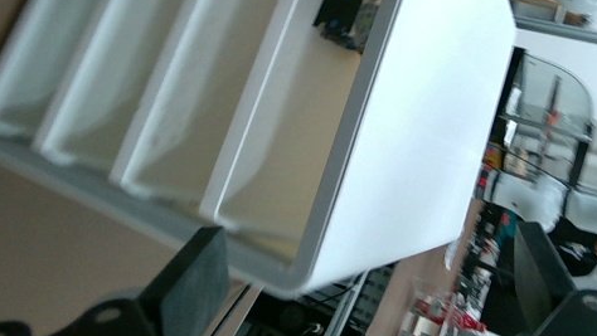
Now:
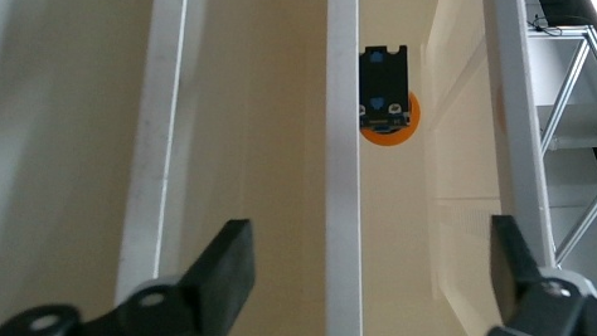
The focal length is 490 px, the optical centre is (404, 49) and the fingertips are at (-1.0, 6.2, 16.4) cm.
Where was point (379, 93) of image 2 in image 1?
[337, 17]
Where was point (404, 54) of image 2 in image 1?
out of view
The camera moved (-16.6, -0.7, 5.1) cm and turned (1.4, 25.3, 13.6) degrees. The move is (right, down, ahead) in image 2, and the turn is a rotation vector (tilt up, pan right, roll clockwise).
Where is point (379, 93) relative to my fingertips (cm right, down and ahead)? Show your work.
Same point in image 1: (337, 17)
Lens distortion: small
Corrected for the turn = (337, 17) rotated by (-1.4, -25.3, -13.6) degrees = (82, 73)
Parallax in x = 82 − 379 = -297 px
Pixels from centre = 82 − 404 = -322 px
Depth = (focal length × move right − pixels from centre × move ahead) ÷ parallax = (490 × (-16.6) − (-322) × 5.1) ÷ (-297) = (-8134 − (-1642.2)) ÷ (-297) = -6491.8 ÷ (-297) = 21.9 cm
Right of the camera = (x − centre x) × depth ÷ focal length = (379 − 404) × 21.9 ÷ 490 = -1.1 cm
Down from the camera = (y − centre y) × depth ÷ focal length = (93 − 49) × 21.9 ÷ 490 = 2.0 cm
From the fingertips = (right, down, depth) − fingertips = (-1.1, 2.0, 21.9) − (-1.0, 6.2, 16.4) = (-0.1, -4.2, 5.5) cm
Between the fingers? no
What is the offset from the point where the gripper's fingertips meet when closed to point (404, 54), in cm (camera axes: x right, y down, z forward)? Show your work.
Same point in image 1: out of view, so can't triangulate
Depth by eye ≈ 22.3 cm
Right of the camera = (x − centre x) × depth ÷ focal length = (404 − 404) × 22.3 ÷ 490 = 0.0 cm
Down from the camera = (y − centre y) × depth ÷ focal length = (54 − 49) × 22.3 ÷ 490 = 0.2 cm
From the fingertips = (right, down, depth) − fingertips = (0.0, 0.2, 22.3) − (-1.0, 6.2, 16.4) = (1.0, -6.0, 5.9) cm
Between the fingers? no
